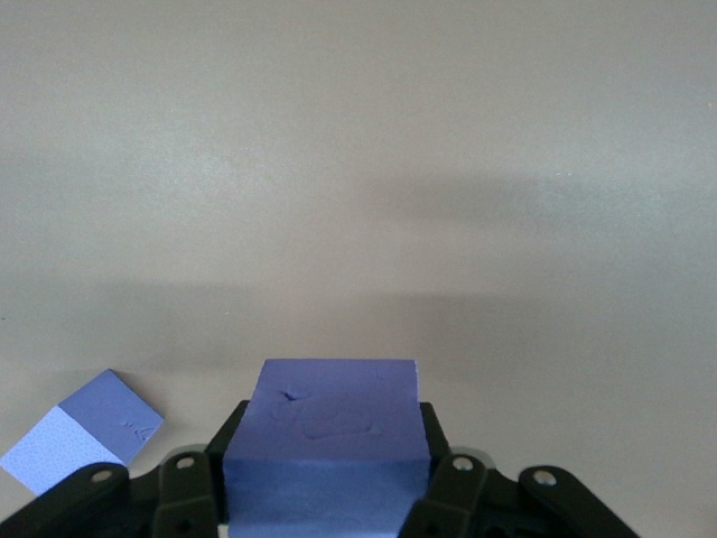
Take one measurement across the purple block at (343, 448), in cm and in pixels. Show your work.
True size ~ 5.5 cm
Endpoints: (227, 448), (427, 448)
Size in pixels = 427 - 227 = 200 px
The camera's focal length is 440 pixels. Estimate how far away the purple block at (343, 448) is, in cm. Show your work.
Distance from the camera = focal length * true size / size in pixels = 440 * 5.5 / 200 = 12.1 cm
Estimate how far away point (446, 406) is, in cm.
34.5
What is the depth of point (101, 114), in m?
0.296
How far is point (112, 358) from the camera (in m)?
0.332
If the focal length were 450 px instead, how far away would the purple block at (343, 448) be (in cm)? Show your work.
Distance from the camera = focal length * true size / size in pixels = 450 * 5.5 / 200 = 12.4 cm
